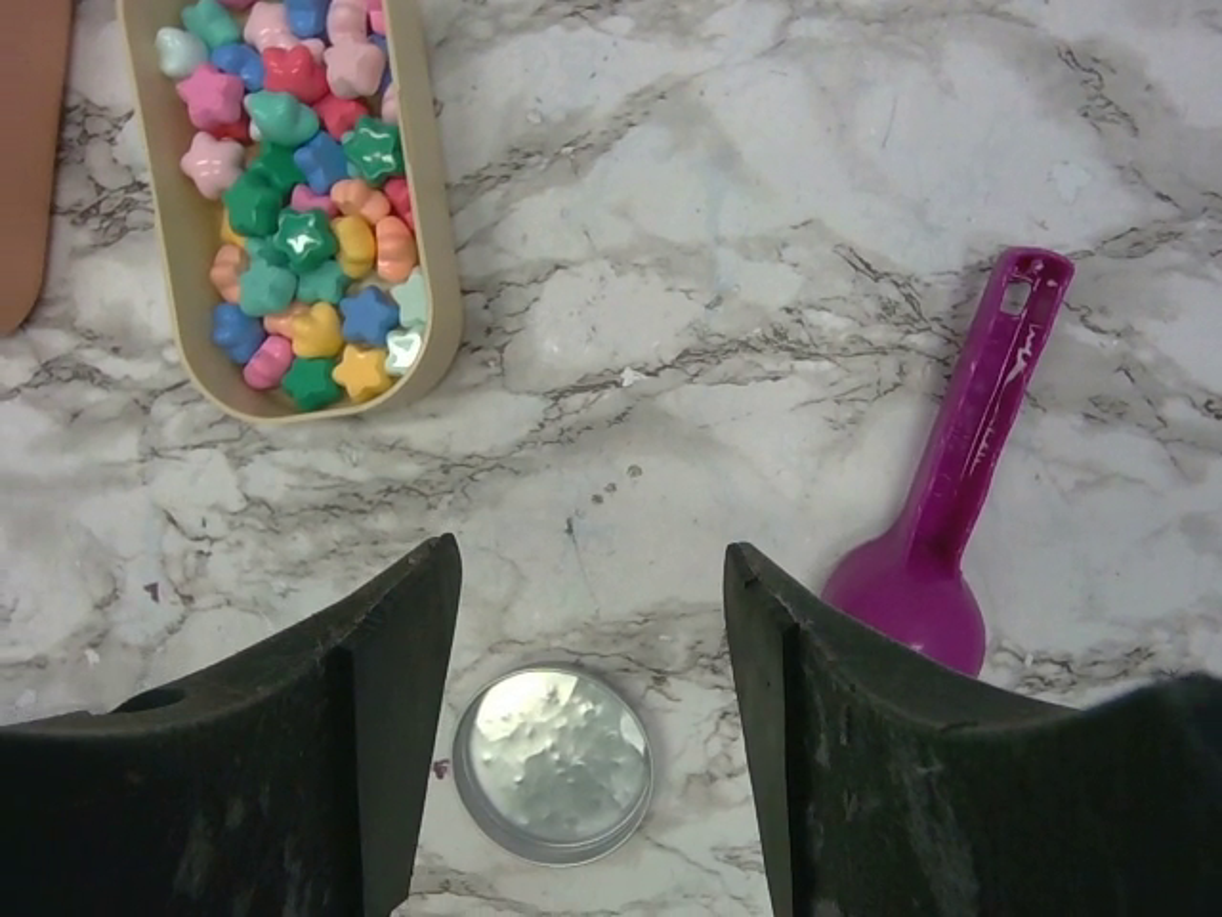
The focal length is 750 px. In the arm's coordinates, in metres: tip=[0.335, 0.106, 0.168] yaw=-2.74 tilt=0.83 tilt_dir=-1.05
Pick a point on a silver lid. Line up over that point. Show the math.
Silver lid: pixel (554, 763)
Spot straight below the gripper: (653, 495)
Error right in the image ≈ -0.044 m
Error up in the image ≈ -0.115 m
Image right, in the arm's axes = (cos(yaw), sin(yaw)) = (cos(-2.74), sin(-2.74)) = (-0.920, -0.391)
Image up, in the arm's axes = (-sin(yaw), cos(yaw)) = (0.391, -0.920)
Move = error right × image right + error up × image up = -0.044 × (-0.920, -0.391) + (-0.115) × (0.391, -0.920) = (-0.004, 0.123) m
Target = tip + move = (0.335, 0.106) + (-0.004, 0.123) = (0.331, 0.229) m
Length of the move = √((-0.004)² + 0.123²) = 0.123 m
Lined up before moving (within 0.02 m)? 0.123 ≥ 0.02, so no
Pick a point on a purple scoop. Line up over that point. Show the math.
Purple scoop: pixel (902, 583)
Spot straight below the gripper: (653, 495)
Error right in the image ≈ 0.090 m
Error up in the image ≈ -0.029 m
Image right, in the arm's axes = (cos(yaw), sin(yaw)) = (cos(-2.74), sin(-2.74)) = (-0.920, -0.391)
Image up, in the arm's axes = (-sin(yaw), cos(yaw)) = (0.391, -0.920)
Move = error right × image right + error up × image up = 0.090 × (-0.920, -0.391) + (-0.029) × (0.391, -0.920) = (-0.094, -0.009) m
Target = tip + move = (0.335, 0.106) + (-0.094, -0.009) = (0.241, 0.097) m
Length of the move = √((-0.094)² + (-0.009)²) = 0.094 m
Lined up before moving (within 0.02 m)? 0.094 ≥ 0.02, so no
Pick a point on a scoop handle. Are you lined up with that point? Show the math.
Scoop handle: pixel (1003, 344)
Spot straight below the gripper: (653, 495)
Error right in the image ≈ 0.124 m
Error up in the image ≈ 0.054 m
Image right, in the arm's axes = (cos(yaw), sin(yaw)) = (cos(-2.74), sin(-2.74)) = (-0.920, -0.391)
Image up, in the arm's axes = (-sin(yaw), cos(yaw)) = (0.391, -0.920)
Move = error right × image right + error up × image up = 0.124 × (-0.920, -0.391) + 0.054 × (0.391, -0.920) = (-0.093, -0.098) m
Target = tip + move = (0.335, 0.106) + (-0.093, -0.098) = (0.242, 0.008) m
Length of the move = √((-0.093)² + (-0.098)²) = 0.135 m
Lined up (within 0.02 m)? 0.135 ≥ 0.02, so no
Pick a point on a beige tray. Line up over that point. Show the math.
Beige tray: pixel (188, 220)
Spot straight below the gripper: (653, 495)
Error right in the image ≈ -0.174 m
Error up in the image ≈ 0.109 m
Image right, in the arm's axes = (cos(yaw), sin(yaw)) = (cos(-2.74), sin(-2.74)) = (-0.920, -0.391)
Image up, in the arm's axes = (-sin(yaw), cos(yaw)) = (0.391, -0.920)
Move = error right × image right + error up × image up = -0.174 × (-0.920, -0.391) + 0.109 × (0.391, -0.920) = (0.203, -0.032) m
Target = tip + move = (0.335, 0.106) + (0.203, -0.032) = (0.538, 0.074) m
Length of the move = √(0.203² + (-0.032)²) = 0.206 m
Lined up before moving (within 0.02 m)? 0.206 ≥ 0.02, so no
